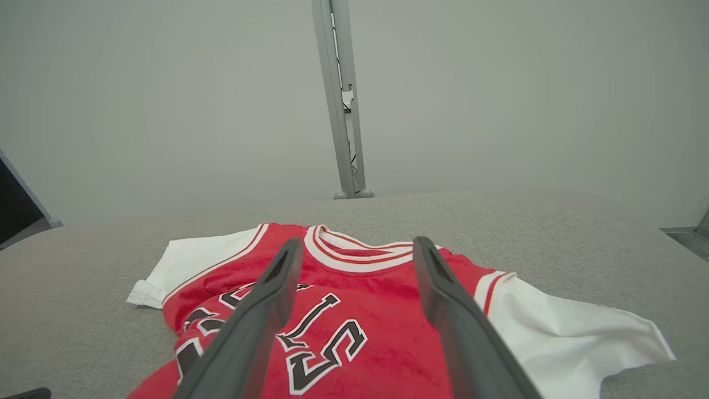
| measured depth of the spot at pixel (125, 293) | 29.1 centimeters |
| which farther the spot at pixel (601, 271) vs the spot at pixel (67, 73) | the spot at pixel (67, 73) |
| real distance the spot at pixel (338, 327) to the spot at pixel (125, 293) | 25.6 centimeters |
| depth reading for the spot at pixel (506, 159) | 68.0 centimeters |
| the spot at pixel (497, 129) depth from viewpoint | 64.5 centimeters |
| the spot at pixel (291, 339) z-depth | 19.0 centimeters |
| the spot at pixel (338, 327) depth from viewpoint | 19.6 centimeters |
